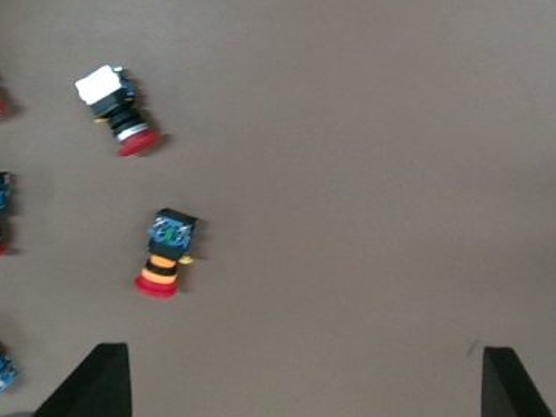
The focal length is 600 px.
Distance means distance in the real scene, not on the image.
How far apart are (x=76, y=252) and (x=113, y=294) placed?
0.053 metres

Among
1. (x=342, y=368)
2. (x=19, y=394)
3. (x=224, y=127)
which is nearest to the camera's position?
(x=224, y=127)

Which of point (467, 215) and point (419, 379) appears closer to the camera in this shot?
point (467, 215)

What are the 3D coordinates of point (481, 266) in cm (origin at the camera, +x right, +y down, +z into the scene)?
(19.1, 5.5, 55.4)

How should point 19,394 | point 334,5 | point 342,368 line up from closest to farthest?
point 334,5 → point 342,368 → point 19,394

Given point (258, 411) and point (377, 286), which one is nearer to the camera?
point (377, 286)

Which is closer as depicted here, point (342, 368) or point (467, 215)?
point (467, 215)

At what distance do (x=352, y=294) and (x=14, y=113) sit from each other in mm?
358

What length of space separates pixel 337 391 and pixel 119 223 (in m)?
0.264

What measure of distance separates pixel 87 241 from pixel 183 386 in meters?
0.169

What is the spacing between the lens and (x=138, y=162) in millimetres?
572

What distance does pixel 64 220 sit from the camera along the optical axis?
592 mm

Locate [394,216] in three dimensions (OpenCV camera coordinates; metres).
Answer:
(0.109, 0.008, 0.554)

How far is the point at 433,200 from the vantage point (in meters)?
0.546

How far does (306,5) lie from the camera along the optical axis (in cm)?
52.3

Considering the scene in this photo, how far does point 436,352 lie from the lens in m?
0.577

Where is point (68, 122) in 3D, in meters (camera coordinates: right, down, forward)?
(-0.192, -0.080, 0.572)

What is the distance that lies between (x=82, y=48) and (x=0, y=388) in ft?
1.079

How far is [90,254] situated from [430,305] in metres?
0.327

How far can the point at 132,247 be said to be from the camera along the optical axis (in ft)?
1.936

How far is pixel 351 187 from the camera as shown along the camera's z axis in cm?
55.3

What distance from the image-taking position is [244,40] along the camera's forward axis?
1.760 feet

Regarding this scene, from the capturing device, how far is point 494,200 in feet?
1.769
